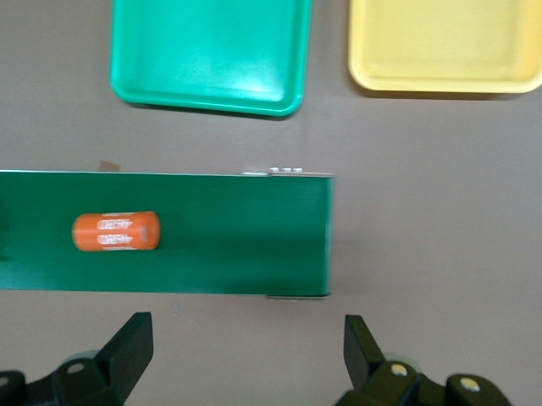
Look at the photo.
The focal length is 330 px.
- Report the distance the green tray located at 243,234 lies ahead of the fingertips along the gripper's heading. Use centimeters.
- 24.0 cm.
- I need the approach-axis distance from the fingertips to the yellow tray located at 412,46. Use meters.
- 0.310 m.
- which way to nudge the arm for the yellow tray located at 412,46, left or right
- Right.
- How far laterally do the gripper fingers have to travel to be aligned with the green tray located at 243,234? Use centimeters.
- Left 2.3 cm.
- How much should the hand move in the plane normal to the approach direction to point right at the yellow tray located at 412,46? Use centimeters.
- Right 20.5 cm, then up 24.3 cm.
